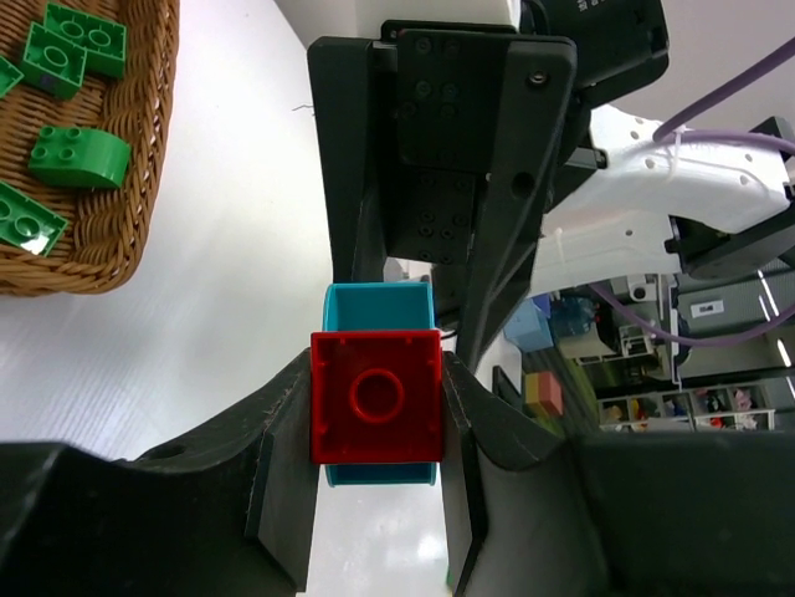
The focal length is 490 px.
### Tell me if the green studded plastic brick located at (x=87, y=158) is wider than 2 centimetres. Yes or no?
yes

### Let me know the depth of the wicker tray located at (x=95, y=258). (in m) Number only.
0.298

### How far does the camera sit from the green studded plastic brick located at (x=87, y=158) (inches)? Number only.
11.7

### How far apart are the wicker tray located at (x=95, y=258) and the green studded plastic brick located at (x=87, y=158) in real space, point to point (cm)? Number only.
6.2

